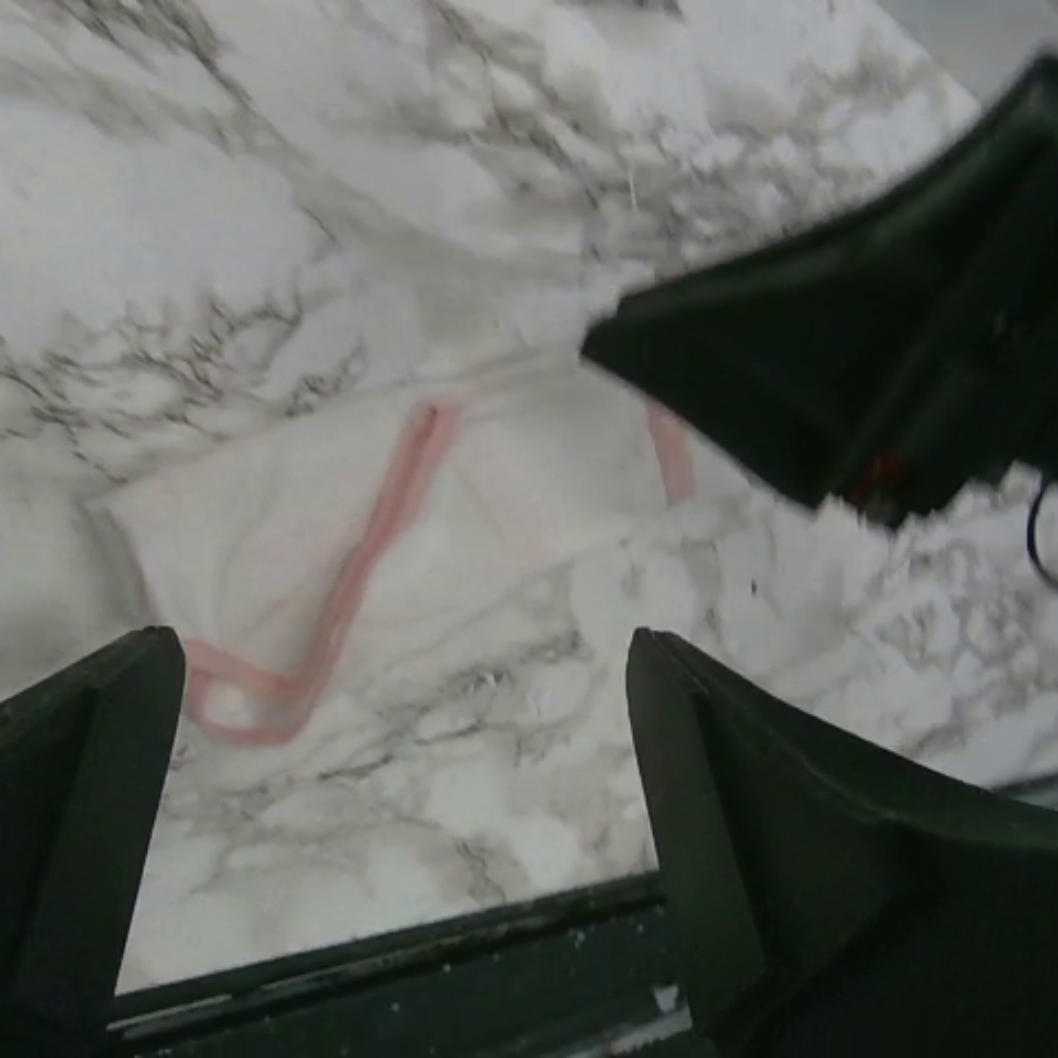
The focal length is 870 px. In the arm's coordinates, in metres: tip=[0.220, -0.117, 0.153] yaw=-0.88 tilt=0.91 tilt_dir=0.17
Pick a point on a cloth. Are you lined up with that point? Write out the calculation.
Cloth: at (309, 552)
Going straight down, the gripper lands at: (170, 555)
Error right in the picture ≈ 0.046 m
Error up in the picture ≈ -0.002 m
Picture right, in the arm's axes = (cos(yaw), sin(yaw)) = (cos(-0.88), sin(-0.88)) = (0.637, -0.771)
Picture up, in the arm's axes = (-sin(yaw), cos(yaw)) = (0.771, 0.637)
Move = error right · picture right + error up · picture up = 0.046 · (0.637, -0.771) + (-0.002) · (0.771, 0.637) = (0.028, -0.037) m
New position = tip + move = (0.220, -0.117) + (0.028, -0.037) = (0.248, -0.154) m
Length of the move = √(0.028² + (-0.037)²) = 0.046 m
Lined up (within 0.02 m)? 0.046 ≥ 0.02, so no
